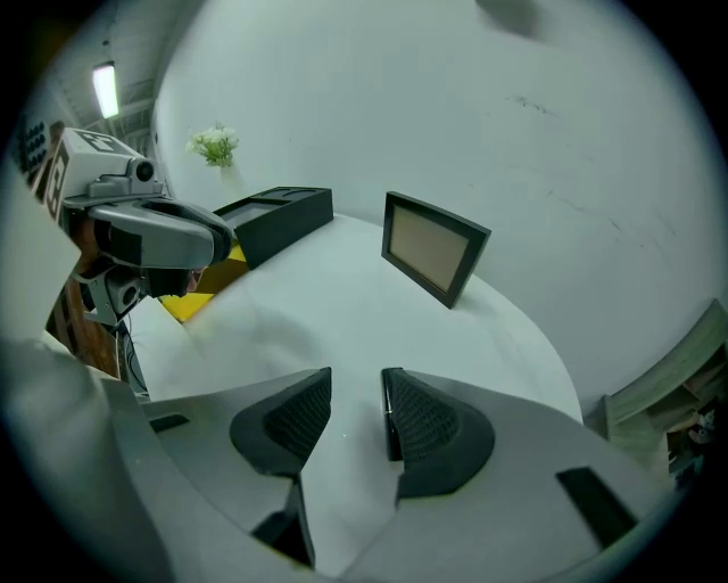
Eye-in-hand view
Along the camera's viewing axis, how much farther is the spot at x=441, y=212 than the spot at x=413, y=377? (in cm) approx. 7.9 cm
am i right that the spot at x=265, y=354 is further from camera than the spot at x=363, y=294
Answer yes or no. no
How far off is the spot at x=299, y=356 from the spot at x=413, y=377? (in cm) approx. 12.3 cm
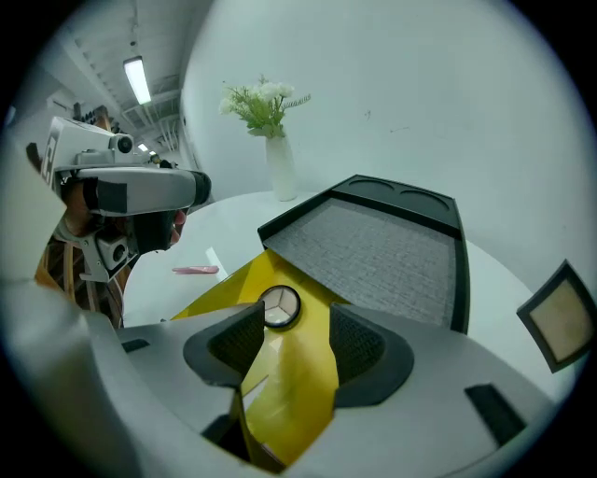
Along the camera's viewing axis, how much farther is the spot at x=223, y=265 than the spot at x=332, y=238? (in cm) approx. 7.7 cm
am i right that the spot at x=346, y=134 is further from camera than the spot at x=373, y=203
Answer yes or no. yes
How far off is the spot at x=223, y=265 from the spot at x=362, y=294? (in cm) approx. 22.7 cm
